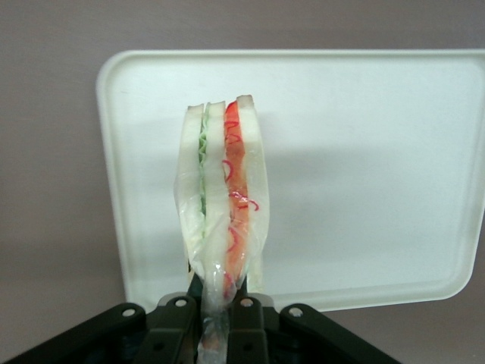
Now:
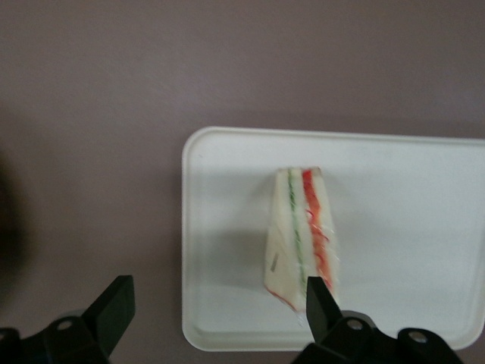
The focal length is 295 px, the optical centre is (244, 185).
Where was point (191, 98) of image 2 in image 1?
[101, 16]
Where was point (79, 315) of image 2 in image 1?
on the gripper
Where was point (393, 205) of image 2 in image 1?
[366, 138]
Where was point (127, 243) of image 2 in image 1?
[49, 207]
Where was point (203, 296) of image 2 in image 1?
[150, 264]
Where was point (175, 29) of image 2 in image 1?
out of view
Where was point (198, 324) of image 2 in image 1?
[149, 296]
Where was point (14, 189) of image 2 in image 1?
out of view
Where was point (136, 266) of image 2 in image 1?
[64, 235]
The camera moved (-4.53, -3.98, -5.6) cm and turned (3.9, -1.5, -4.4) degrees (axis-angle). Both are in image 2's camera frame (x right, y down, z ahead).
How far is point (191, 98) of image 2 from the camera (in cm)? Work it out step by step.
Match in image 1: (101, 16)
Lens distortion: small
Corrected for the turn = (101, 16) rotated by (-3.9, 1.5, 4.4) degrees = (127, 34)
Parallax in x = 127 - 191 = -64 px
Pixels from centre = 127 - 244 = -117 px
Depth = (focal length * move right - pixels from centre * move ahead) / parallax = (295 * (-4.53) - (-117) * (-5.6)) / (-64) = (-1336.35 - 655.2) / (-64) = -1991.55 / (-64) = 31.1 cm
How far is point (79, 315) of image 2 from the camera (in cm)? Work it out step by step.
Match in image 1: it moves with the camera, so can't triangulate
Depth by eye ~ 11.0 cm
